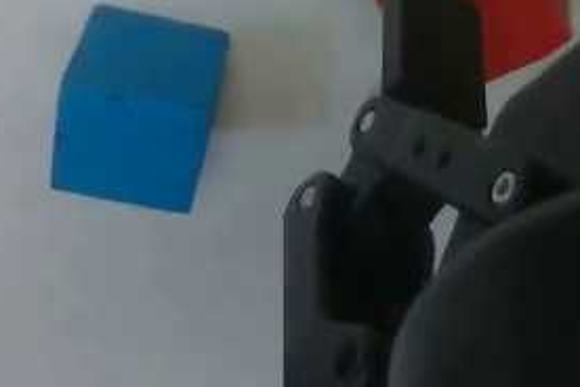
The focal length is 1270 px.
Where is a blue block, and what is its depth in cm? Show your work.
Pixel: (139, 93)
Endpoints: (116, 201), (156, 16)
Size in pixels = sqrt((156 - 116)**2 + (201 - 16)**2) = 189 px
Actual size ~ 6.7 cm
Depth = focal length * actual size / size in pixels = 1270 * 6.7 / 189 = 45.0 cm
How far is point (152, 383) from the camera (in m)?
0.580
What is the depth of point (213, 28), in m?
0.469
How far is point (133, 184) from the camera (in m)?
0.448
